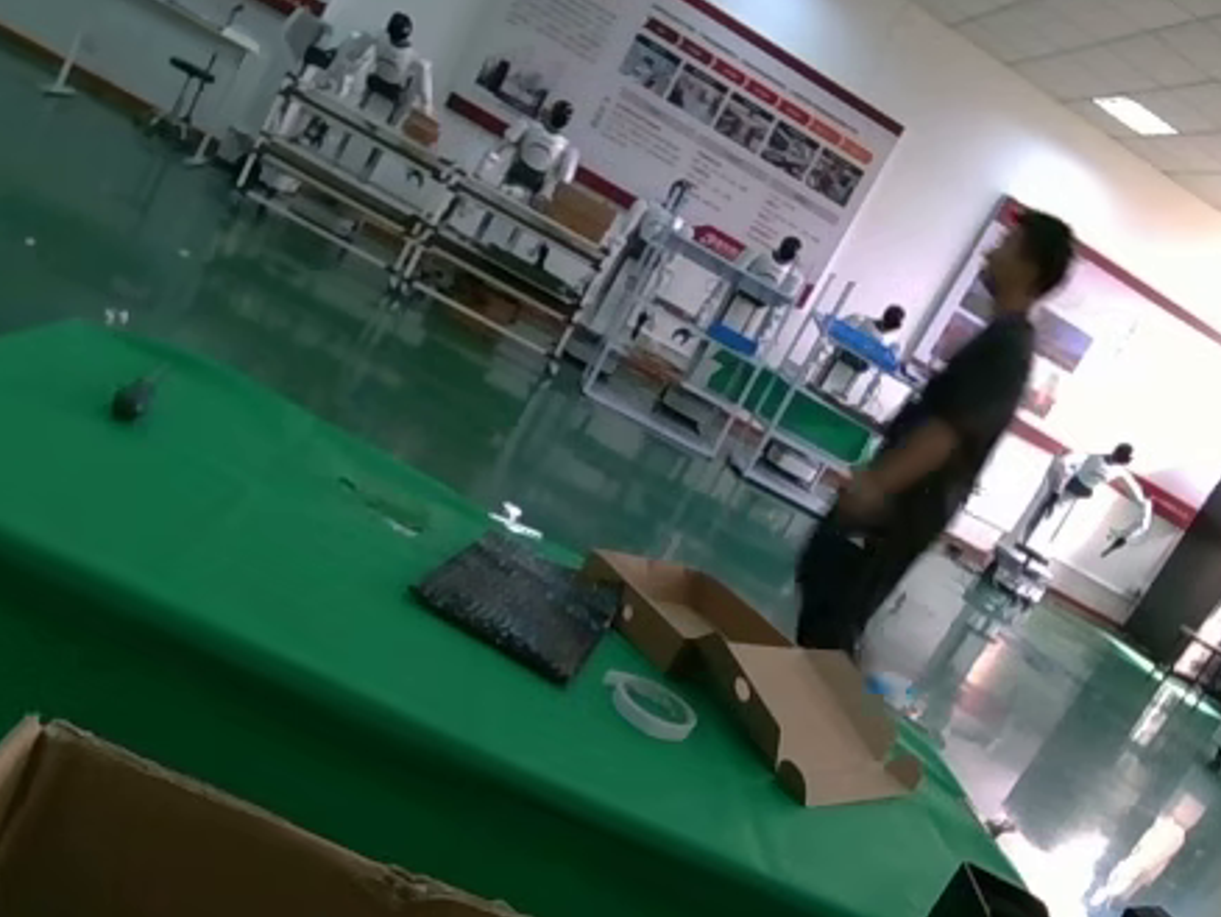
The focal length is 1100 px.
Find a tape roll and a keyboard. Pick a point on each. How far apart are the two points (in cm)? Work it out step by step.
Tape roll: pixel (645, 706), depth ≈ 106.2 cm
Keyboard: pixel (525, 609), depth ≈ 111.2 cm
Offset across the image ≈ 15.3 cm
Depth offset = 111.2 - 106.2 = 5.0 cm
Distance = √(offset across the image² + depth offset²) = √(15.3² + 5.0²) = 16.1 cm
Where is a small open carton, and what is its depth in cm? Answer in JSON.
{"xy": [762, 692], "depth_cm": 113.3}
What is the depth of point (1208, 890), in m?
4.333
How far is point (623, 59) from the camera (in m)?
7.377
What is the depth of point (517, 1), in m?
7.193
